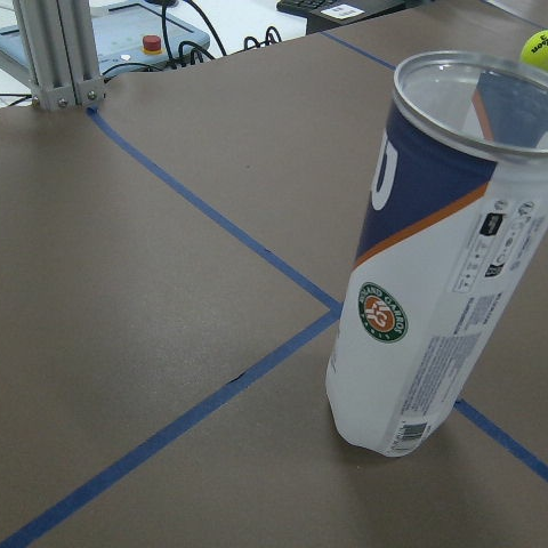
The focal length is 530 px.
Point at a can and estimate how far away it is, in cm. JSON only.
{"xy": [473, 170], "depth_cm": 17.1}
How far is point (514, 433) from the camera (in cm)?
33.7
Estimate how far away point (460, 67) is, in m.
0.22
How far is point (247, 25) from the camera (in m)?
1.06
